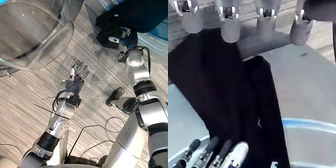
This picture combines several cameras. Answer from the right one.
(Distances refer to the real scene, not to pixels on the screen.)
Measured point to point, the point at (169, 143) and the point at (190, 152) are 56 millimetres apart.
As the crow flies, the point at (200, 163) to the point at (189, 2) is 226 millimetres.
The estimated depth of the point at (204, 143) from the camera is 340 millimetres.
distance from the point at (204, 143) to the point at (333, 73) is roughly 256 millimetres
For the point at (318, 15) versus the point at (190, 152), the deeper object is the point at (190, 152).
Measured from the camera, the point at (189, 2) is 139 millimetres away.
